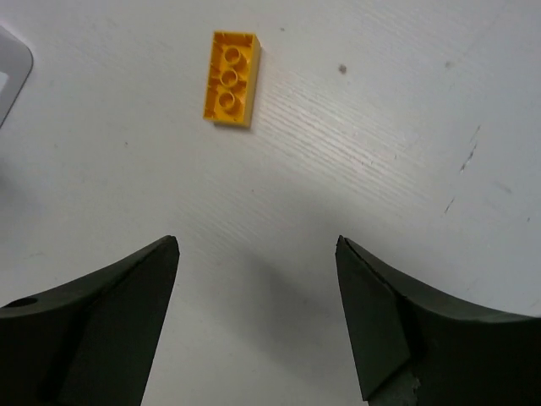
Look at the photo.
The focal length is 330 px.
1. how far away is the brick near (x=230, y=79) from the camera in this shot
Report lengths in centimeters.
Approximately 24.7 centimeters.
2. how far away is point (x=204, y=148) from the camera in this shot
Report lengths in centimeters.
Approximately 27.1 centimeters.
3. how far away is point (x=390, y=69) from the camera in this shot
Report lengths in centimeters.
Approximately 24.0 centimeters.
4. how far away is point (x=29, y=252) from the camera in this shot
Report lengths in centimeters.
Approximately 31.0 centimeters.
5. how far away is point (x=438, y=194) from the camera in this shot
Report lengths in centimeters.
Approximately 24.1 centimeters.
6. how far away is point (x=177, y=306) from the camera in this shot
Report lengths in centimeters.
Approximately 28.6 centimeters.
